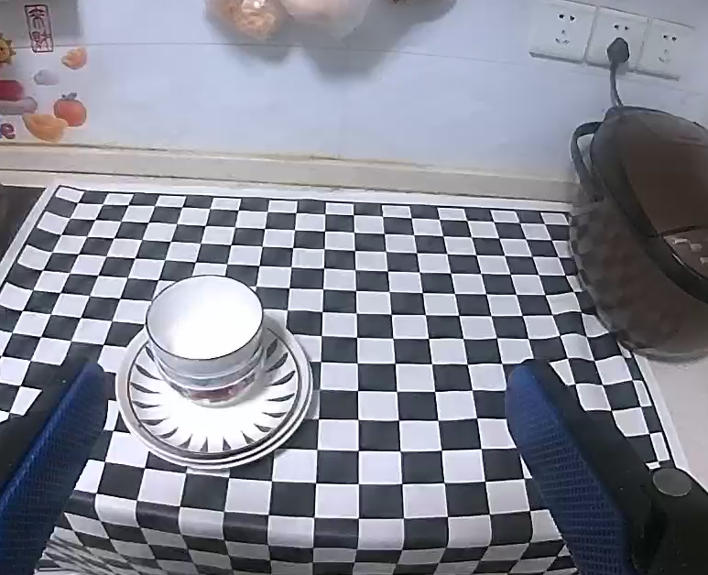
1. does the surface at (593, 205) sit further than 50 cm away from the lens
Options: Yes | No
Yes
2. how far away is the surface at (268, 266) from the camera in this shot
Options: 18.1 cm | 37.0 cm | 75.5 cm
75.5 cm
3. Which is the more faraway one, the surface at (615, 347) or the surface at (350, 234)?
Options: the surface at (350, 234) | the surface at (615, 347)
the surface at (350, 234)
